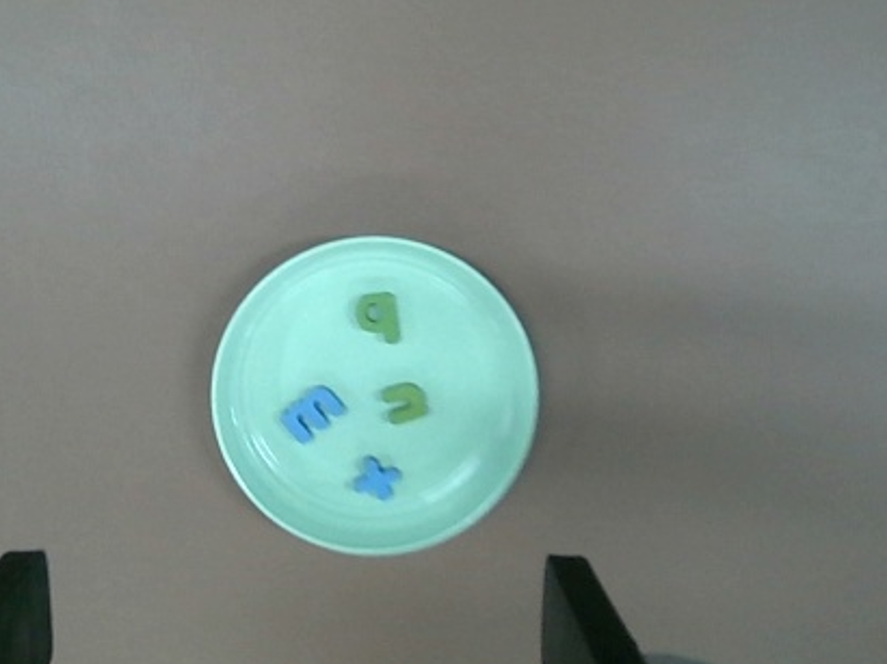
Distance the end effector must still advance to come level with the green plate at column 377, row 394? 14.6 in.
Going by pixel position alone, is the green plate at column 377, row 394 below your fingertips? No.
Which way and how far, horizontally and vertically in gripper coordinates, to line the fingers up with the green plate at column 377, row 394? Right by 1.1 in, down by 1.6 in.
